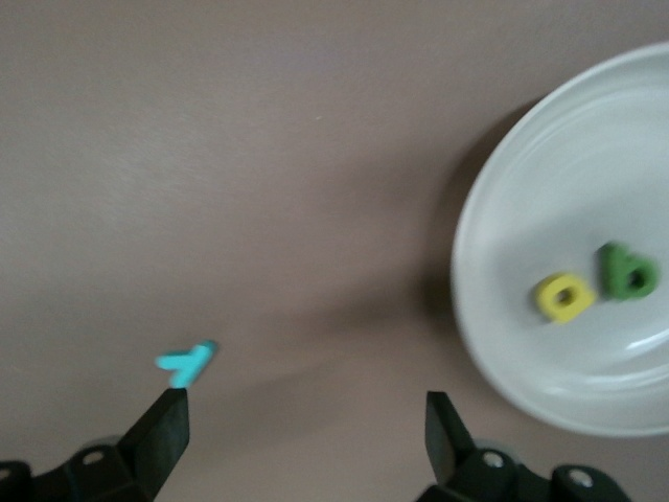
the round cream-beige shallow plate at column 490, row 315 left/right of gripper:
Right
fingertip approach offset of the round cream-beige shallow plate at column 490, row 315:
0.06 m
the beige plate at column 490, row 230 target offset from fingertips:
0.09 m to the right, 0.07 m up, 0.06 m forward
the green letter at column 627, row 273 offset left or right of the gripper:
0.17 m to the right
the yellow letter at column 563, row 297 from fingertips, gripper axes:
0.14 m to the right, 0.03 m up, 0.06 m forward
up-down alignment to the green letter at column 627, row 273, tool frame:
0.04 m up
